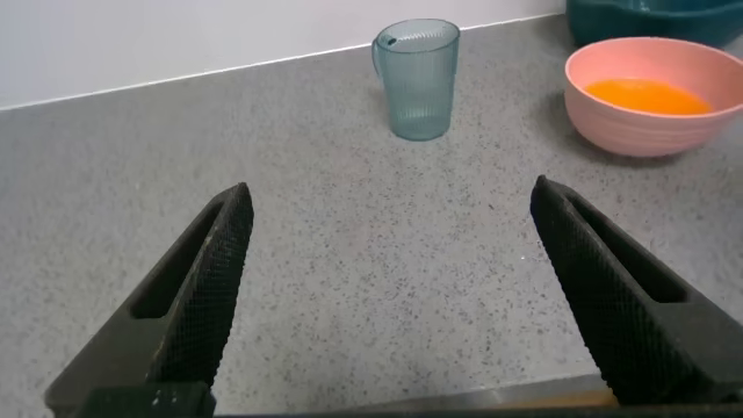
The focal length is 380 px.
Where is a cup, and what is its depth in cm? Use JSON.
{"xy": [419, 102], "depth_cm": 39.0}
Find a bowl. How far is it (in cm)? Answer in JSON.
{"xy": [685, 64], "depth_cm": 36.9}
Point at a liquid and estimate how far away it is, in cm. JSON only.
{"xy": [639, 94], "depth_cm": 39.3}
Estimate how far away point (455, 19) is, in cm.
60.9
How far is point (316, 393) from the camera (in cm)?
25.6
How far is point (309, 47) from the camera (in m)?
0.625
